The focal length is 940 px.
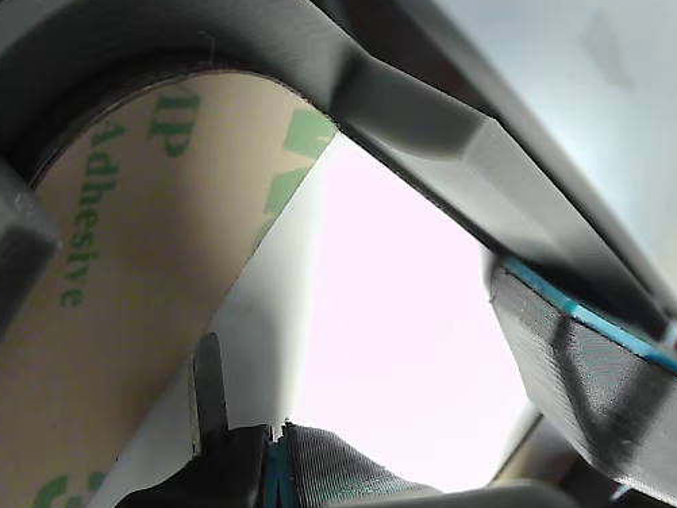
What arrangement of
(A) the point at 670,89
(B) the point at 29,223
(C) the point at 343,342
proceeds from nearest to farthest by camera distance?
(B) the point at 29,223
(C) the point at 343,342
(A) the point at 670,89

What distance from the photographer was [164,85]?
0.296 feet

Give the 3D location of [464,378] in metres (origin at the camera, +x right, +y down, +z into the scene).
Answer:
(0.022, 0.022, 0.160)

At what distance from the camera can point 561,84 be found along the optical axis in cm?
31.3

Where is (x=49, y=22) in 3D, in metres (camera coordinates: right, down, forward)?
(-0.029, -0.023, 0.086)

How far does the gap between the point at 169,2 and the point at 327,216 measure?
0.120ft

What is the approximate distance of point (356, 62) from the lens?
0.12m

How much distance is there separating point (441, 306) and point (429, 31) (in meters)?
0.14

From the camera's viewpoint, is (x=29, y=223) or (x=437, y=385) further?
(x=437, y=385)

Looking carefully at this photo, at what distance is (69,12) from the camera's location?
87 millimetres

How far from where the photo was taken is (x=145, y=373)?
109 millimetres

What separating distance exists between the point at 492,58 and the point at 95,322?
0.693ft

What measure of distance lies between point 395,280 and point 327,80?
34mm

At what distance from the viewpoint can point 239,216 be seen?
0.350 feet

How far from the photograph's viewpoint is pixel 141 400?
0.11m

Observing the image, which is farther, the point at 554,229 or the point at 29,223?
the point at 554,229

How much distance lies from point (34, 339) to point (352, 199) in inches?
1.78

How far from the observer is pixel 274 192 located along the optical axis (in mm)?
108

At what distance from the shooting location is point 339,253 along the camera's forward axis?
123 millimetres

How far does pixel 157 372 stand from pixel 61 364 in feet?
0.05

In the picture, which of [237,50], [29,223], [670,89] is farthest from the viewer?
[670,89]

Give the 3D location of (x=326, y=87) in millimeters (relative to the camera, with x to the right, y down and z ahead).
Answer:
(-2, -21, 114)

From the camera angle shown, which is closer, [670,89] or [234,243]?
[234,243]
